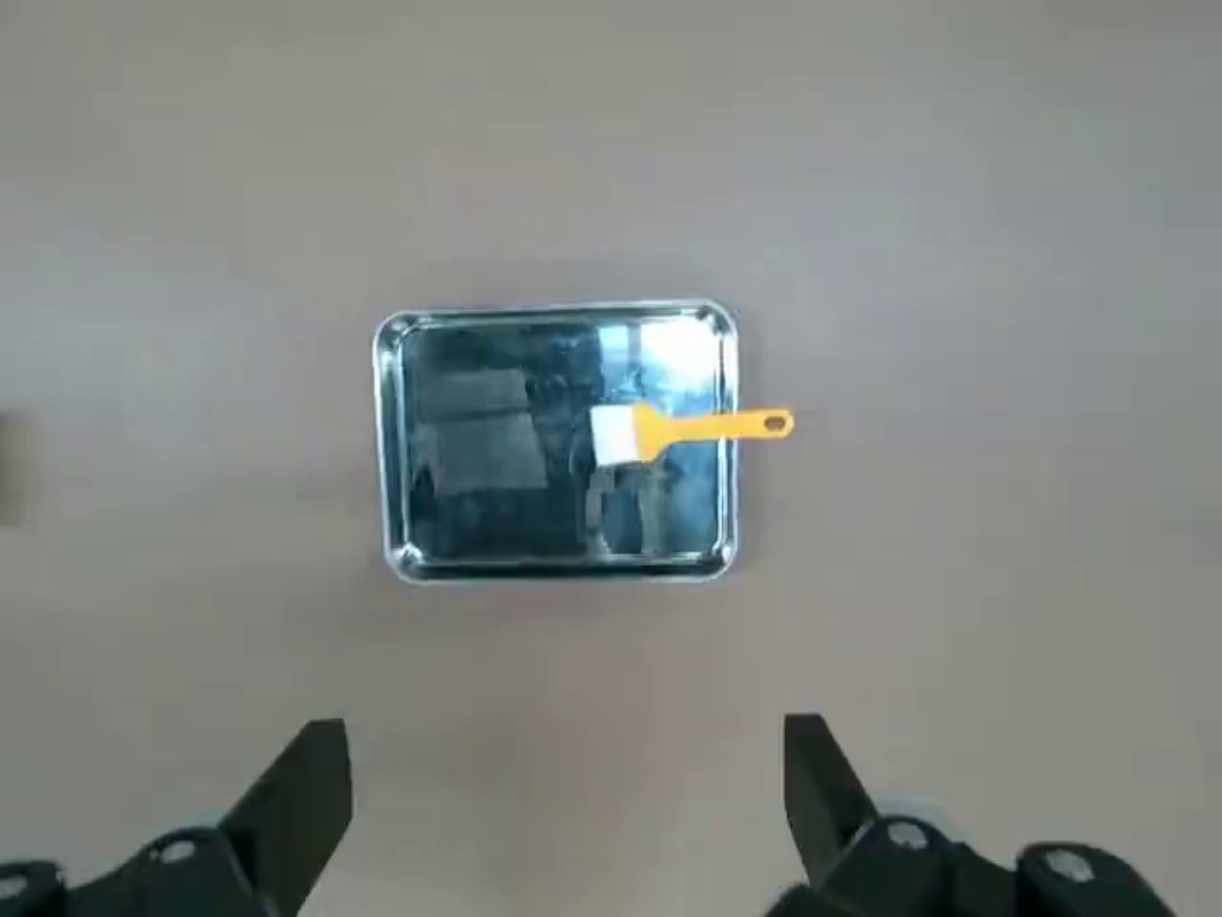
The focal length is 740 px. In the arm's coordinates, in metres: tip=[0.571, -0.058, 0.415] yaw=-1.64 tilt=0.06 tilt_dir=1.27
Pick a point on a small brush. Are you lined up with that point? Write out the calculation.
Small brush: pixel (631, 430)
Spot straight below the gripper: (637, 478)
Error right in the picture ≈ -0.006 m
Error up in the picture ≈ 0.037 m
Picture right, in the arm's axes = (cos(yaw), sin(yaw)) = (cos(-1.64), sin(-1.64)) = (-0.069, -0.998)
Picture up, in the arm's axes = (-sin(yaw), cos(yaw)) = (0.998, -0.069)
Move = error right × picture right + error up × picture up = -0.006 × (-0.069, -0.998) + 0.037 × (0.998, -0.069) = (0.037, 0.003) m
Goal = tip + move = (0.571, -0.058) + (0.037, 0.003) = (0.608, -0.055) m
Distance to move = √(0.037² + 0.003²) = 0.037 m
Lined up (within 0.02 m)? 0.037 ≥ 0.02, so no
